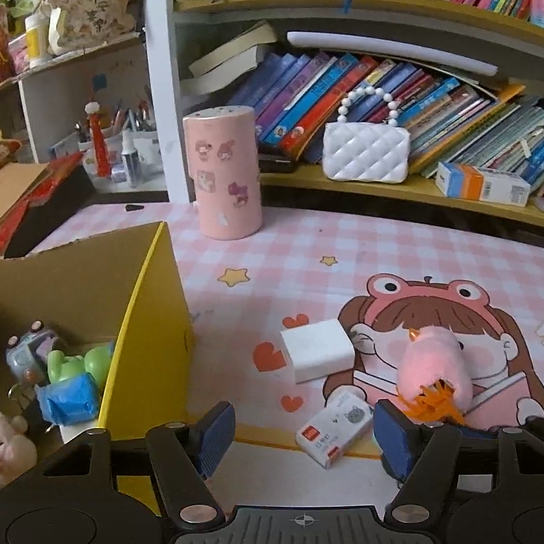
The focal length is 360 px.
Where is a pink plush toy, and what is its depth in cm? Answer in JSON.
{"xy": [432, 357], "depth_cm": 24.9}
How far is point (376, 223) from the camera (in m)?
0.498
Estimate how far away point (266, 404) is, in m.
0.278
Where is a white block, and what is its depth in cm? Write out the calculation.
Pixel: (317, 350)
Opposite edges: (285, 358), (350, 340)
Size in pixels = sqrt((350 - 285)^2 + (358 - 340)^2) = 67 px
Actual size ≈ 5.4 cm
Depth = focal length * actual size / size in pixels = 360 * 5.4 / 67 = 29.0 cm
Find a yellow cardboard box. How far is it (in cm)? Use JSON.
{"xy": [99, 289], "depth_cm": 27.5}
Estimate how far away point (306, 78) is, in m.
0.470
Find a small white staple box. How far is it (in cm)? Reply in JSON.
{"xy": [344, 420], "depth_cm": 25.0}
